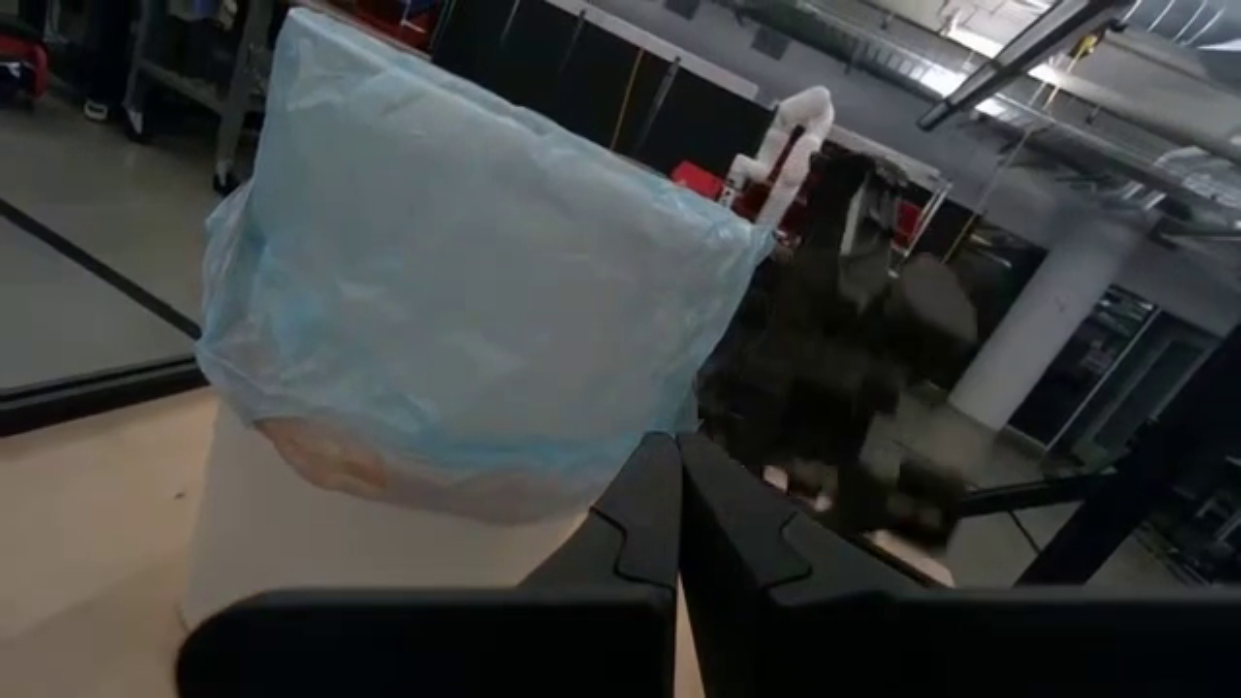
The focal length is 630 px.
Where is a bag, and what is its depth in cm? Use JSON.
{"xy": [476, 284], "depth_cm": 19.9}
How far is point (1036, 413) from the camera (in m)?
4.69
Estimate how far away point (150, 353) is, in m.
1.77
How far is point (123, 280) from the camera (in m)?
2.02
